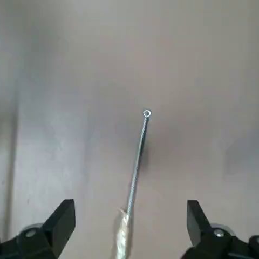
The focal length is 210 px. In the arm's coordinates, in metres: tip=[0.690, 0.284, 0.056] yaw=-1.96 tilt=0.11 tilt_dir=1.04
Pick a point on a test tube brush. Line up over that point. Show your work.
Test tube brush: at (138, 156)
Where the gripper would land: (140, 181)
Gap right in the image ≈ -0.003 m
Gap up in the image ≈ 0.025 m
Image right, in the arm's axes = (cos(yaw), sin(yaw)) = (cos(-1.96), sin(-1.96)) = (-0.379, -0.925)
Image up, in the arm's axes = (-sin(yaw), cos(yaw)) = (0.925, -0.379)
Move = gap right × image right + gap up × image up = -0.003 × (-0.379, -0.925) + 0.025 × (0.925, -0.379) = (0.024, -0.007) m
Goal = tip + move = (0.690, 0.284) + (0.024, -0.007) = (0.714, 0.277) m
Length of the move = √(0.024² + (-0.007)²) = 0.025 m
Lined up before moving (within 0.02 m)? 0.025 ≥ 0.02, so no
